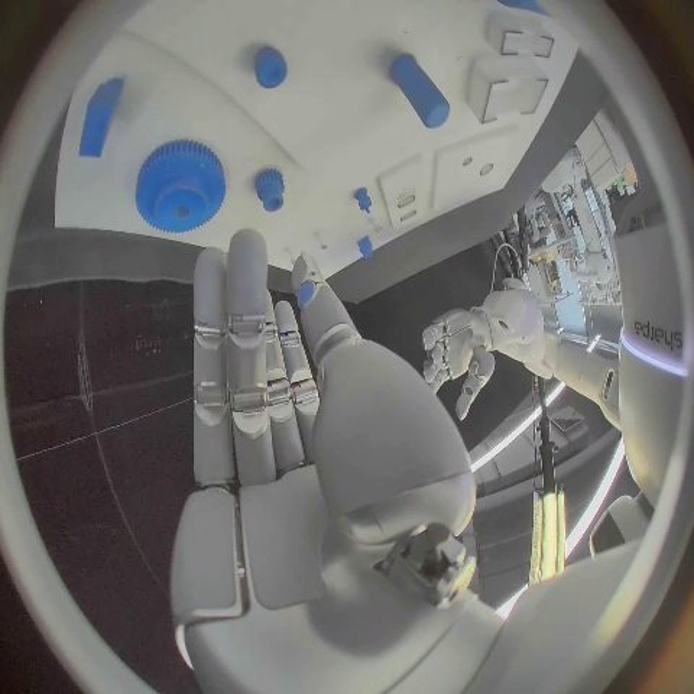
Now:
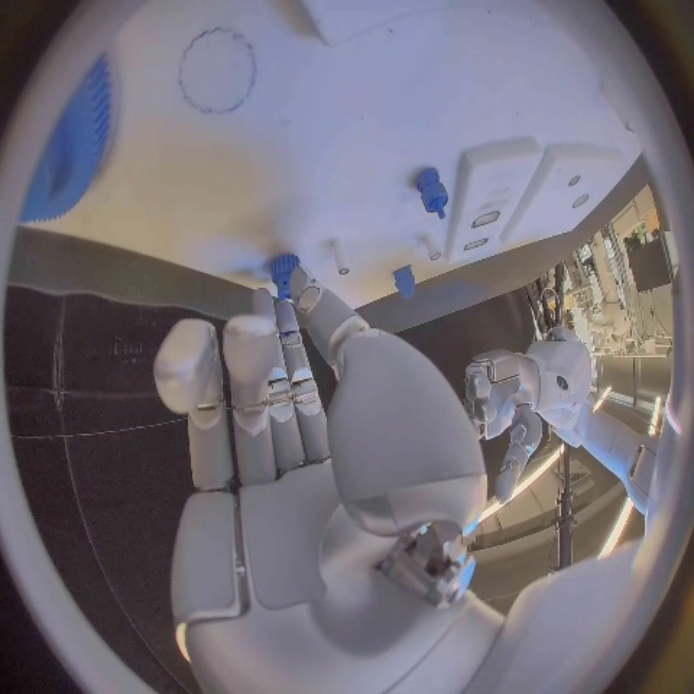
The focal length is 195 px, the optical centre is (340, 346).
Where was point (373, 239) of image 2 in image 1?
[338, 226]
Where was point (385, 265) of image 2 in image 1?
[349, 239]
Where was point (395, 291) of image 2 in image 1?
[361, 256]
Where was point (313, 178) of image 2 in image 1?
[303, 206]
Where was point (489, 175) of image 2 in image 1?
[395, 182]
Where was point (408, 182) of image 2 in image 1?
[350, 197]
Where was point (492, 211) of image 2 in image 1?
[408, 196]
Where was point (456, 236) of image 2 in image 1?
[390, 214]
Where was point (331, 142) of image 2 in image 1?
[310, 192]
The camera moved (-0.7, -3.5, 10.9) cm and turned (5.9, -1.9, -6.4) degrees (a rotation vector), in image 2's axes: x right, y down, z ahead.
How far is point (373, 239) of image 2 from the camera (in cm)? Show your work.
In image 1: (338, 226)
Lens distortion: too large to triangulate
Depth by eye ≈ 13.4 cm
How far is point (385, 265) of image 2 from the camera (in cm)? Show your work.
In image 1: (349, 239)
Lens distortion: too large to triangulate
Depth by eye ≈ 17.8 cm
